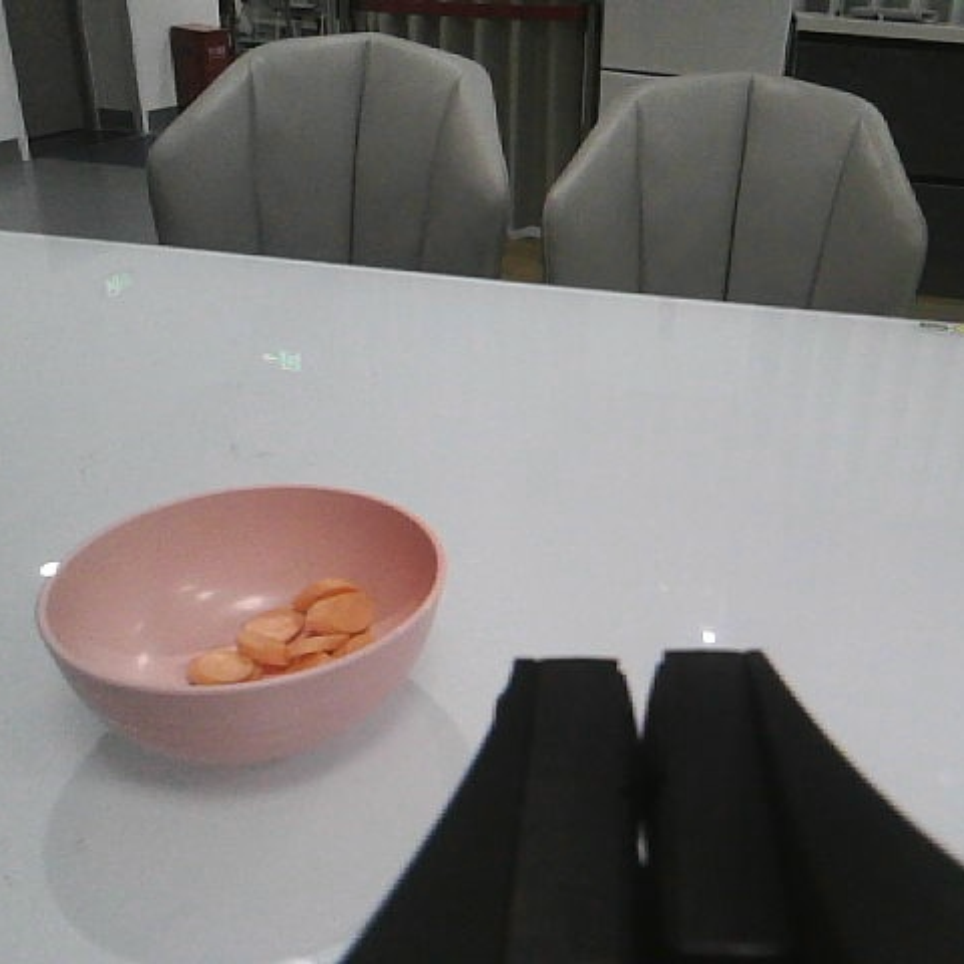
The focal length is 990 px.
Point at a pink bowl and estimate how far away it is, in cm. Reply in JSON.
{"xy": [121, 693], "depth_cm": 29.9}
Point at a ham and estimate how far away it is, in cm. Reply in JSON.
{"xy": [288, 633], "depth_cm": 38.7}
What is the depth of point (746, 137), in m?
1.29
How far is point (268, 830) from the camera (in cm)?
32.9
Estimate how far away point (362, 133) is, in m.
1.37
